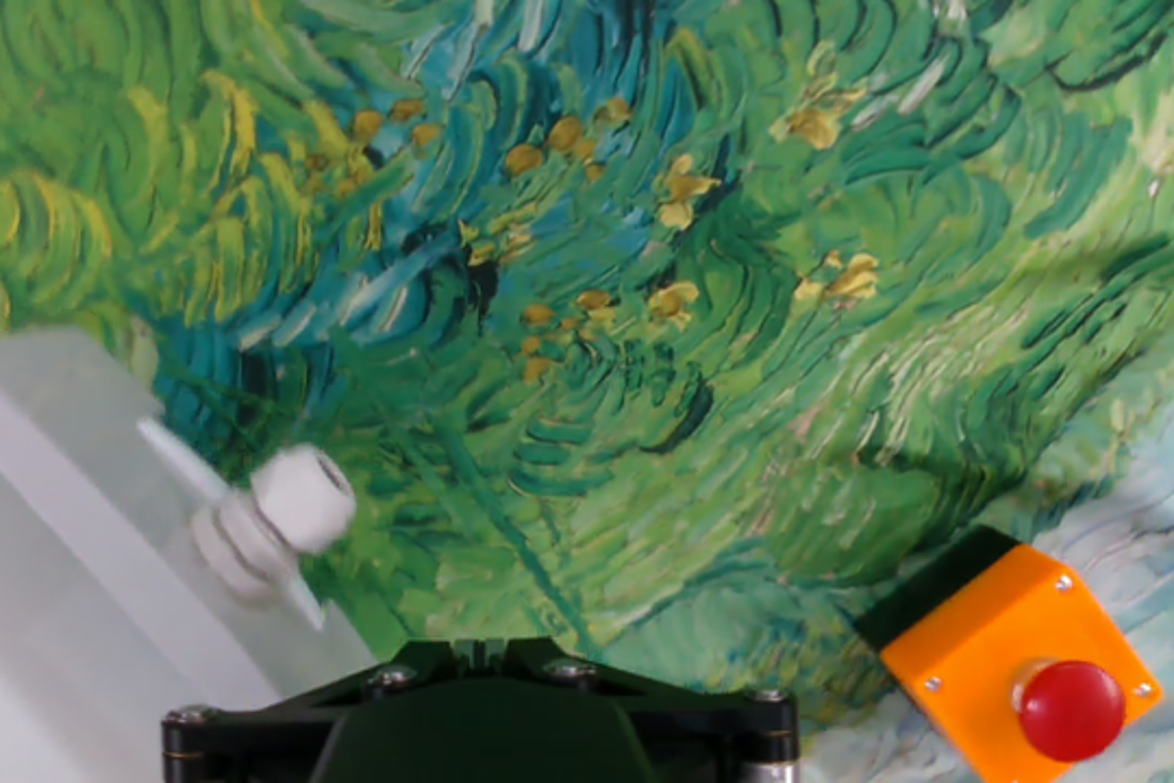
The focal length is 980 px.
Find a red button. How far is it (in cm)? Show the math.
Position in the image: (1075, 697)
Edges: (1020, 712), (1125, 712)
Apparent span = 1125 − 1020 = 105 px
True span ≈ 3.8 cm
Distance = focal length × true span ÷ apparent span = 980 × 3.8 ÷ 105 = 35.5 cm
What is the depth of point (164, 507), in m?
0.265
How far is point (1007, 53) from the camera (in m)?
0.411
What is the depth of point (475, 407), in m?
0.428
